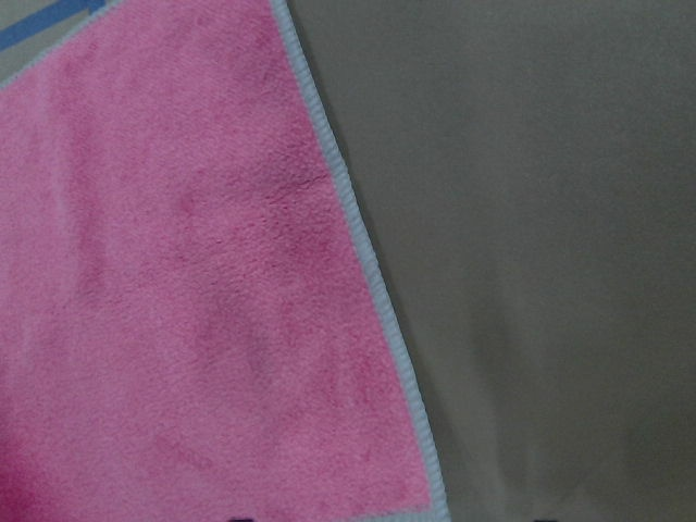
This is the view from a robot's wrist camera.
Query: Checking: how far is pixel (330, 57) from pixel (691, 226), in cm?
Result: 13.2
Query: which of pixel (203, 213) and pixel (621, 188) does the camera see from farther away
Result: pixel (203, 213)
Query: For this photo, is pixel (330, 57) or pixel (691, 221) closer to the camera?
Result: pixel (691, 221)
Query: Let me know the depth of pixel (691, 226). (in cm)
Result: 14.5
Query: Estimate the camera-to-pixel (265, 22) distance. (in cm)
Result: 19.3
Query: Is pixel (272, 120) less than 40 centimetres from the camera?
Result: yes
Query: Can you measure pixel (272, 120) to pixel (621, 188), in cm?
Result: 12.4
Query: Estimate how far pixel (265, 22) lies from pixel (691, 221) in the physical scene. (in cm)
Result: 16.1
